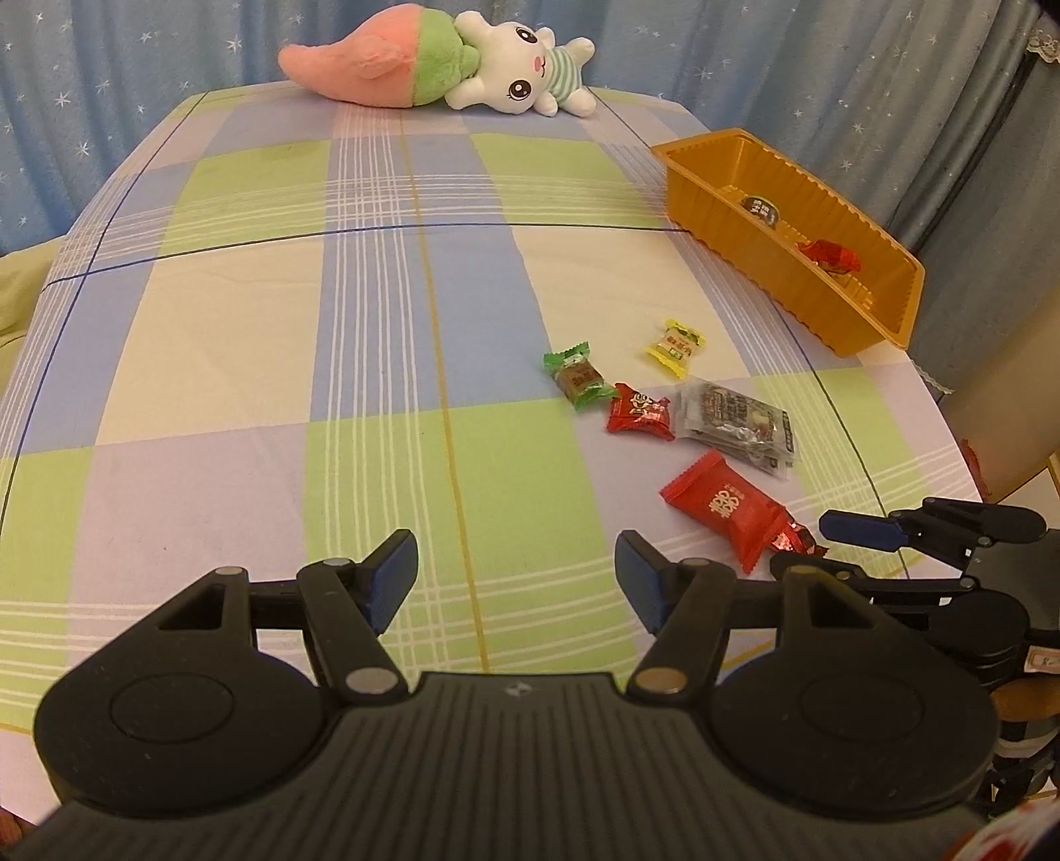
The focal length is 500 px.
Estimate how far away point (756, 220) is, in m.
0.337
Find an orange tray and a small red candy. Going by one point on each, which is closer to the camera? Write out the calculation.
Orange tray: at (712, 171), depth ≈ 45.3 cm
Small red candy: at (635, 410), depth ≈ 27.9 cm
Depths: 27.9 < 45.3
Answer: small red candy
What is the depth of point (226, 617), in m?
0.070
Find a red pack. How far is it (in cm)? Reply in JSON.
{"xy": [708, 491], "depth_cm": 24.8}
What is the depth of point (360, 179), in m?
0.390
